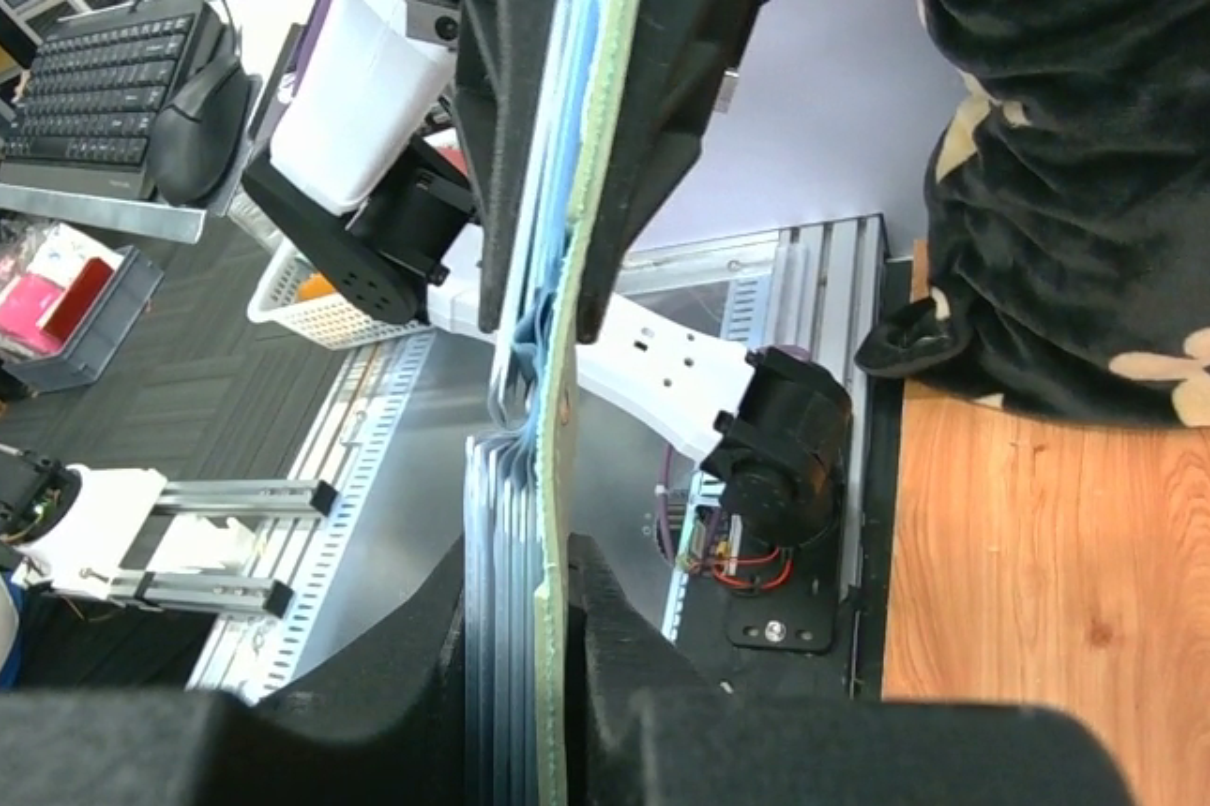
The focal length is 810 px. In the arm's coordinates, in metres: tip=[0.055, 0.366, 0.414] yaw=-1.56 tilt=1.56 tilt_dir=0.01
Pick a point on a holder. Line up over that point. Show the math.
Holder: at (558, 282)
Where the gripper would land: below the picture
Gap right in the picture ≈ 0.024 m
Gap up in the picture ≈ 0.015 m
Picture right, in the arm's axes = (cos(yaw), sin(yaw)) = (cos(-1.56), sin(-1.56)) = (0.011, -1.000)
Picture up, in the arm's axes = (-sin(yaw), cos(yaw)) = (1.000, 0.011)
Move = gap right · picture right + gap up · picture up = 0.024 · (0.011, -1.000) + 0.015 · (1.000, 0.011) = (0.015, -0.024) m
New position = tip + move = (0.055, 0.366) + (0.015, -0.024) = (0.070, 0.342) m
Distance to move = √(0.015² + (-0.024)²) = 0.028 m
Lined up before the move (within 0.02 m)? 0.028 ≥ 0.02, so no
